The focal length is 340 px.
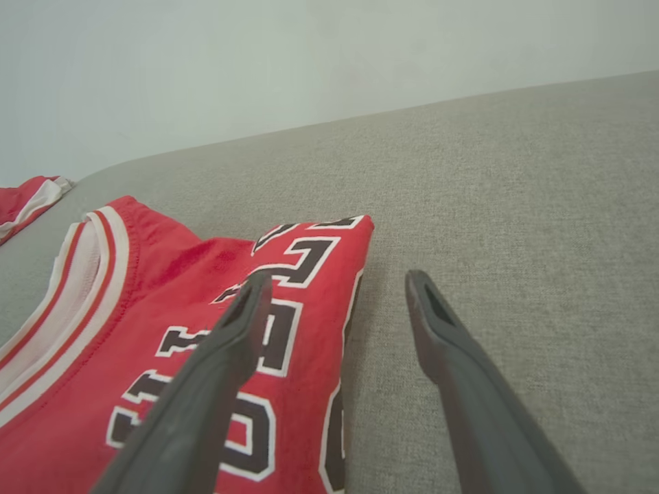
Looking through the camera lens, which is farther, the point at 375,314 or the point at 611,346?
the point at 375,314

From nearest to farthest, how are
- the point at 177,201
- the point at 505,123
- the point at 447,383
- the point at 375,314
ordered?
1. the point at 447,383
2. the point at 375,314
3. the point at 505,123
4. the point at 177,201

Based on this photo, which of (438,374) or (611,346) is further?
(611,346)

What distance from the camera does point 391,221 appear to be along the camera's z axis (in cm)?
21.0

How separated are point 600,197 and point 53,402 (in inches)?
11.54

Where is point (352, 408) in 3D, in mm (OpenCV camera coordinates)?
(10, 68, 135)

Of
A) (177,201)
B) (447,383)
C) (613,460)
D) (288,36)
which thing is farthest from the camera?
(288,36)

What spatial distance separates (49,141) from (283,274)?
0.947m

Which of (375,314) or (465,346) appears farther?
(375,314)

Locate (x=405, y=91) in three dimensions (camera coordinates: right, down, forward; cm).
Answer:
(11.8, -24.0, 52.6)

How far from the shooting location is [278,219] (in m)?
0.251

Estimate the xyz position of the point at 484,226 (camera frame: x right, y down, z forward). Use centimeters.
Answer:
(8.7, -1.2, 18.2)

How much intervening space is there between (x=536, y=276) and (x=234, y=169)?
0.304 m

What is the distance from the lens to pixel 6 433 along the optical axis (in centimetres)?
14.9

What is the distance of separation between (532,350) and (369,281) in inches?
3.27

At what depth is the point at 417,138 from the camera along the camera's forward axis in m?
0.292

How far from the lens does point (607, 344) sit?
4.68 inches

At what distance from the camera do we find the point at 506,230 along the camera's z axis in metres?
0.175

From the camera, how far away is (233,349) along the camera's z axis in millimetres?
80

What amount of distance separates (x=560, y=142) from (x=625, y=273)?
12.2 centimetres

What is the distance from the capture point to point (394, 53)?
501 mm

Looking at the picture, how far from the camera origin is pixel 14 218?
0.465 metres

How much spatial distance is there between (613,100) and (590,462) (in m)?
0.277
